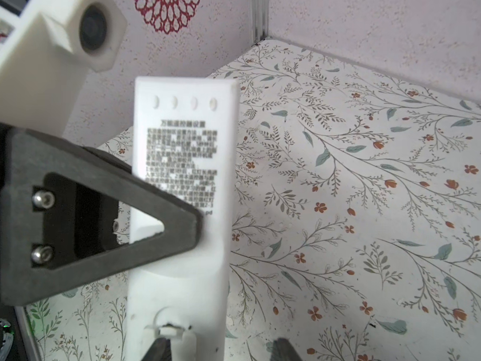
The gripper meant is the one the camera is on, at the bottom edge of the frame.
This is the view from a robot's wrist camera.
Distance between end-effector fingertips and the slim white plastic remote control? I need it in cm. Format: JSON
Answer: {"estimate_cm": 9.4}
